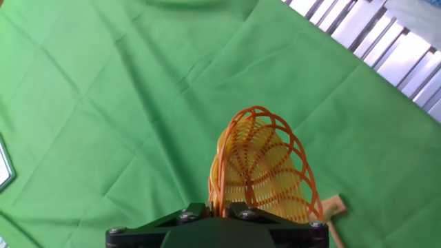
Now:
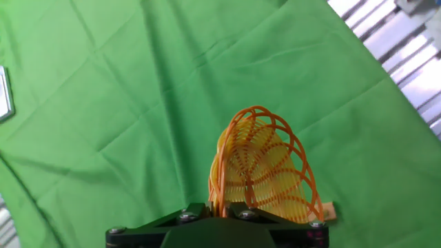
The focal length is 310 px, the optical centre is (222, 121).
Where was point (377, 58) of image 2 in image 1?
[347, 47]
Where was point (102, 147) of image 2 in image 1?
[106, 191]
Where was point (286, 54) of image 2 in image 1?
[262, 62]
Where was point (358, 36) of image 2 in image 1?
[325, 30]
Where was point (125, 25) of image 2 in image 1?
[103, 67]
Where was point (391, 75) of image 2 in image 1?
[364, 60]
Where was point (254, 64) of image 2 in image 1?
[234, 77]
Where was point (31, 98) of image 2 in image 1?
[28, 157]
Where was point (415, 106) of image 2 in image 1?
[395, 84]
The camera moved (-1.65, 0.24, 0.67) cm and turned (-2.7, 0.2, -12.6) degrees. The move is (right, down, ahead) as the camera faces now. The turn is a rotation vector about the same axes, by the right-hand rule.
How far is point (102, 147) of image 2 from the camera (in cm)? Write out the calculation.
Same point in image 1: (106, 191)
Lens distortion: small
Corrected for the turn = (106, 191) rotated by (2.7, -0.2, 12.6) degrees = (95, 149)
Parallax in x = 95 − 102 = -7 px, too small to triangulate
Depth by eye ≈ 61.7 cm
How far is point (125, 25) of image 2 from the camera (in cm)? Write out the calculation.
Same point in image 1: (103, 67)
Lens distortion: small
Corrected for the turn = (103, 67) rotated by (2.7, -0.2, 12.6) degrees = (117, 27)
Parallax in x = 117 − 125 = -8 px, too small to triangulate
Depth by eye ≈ 61.3 cm
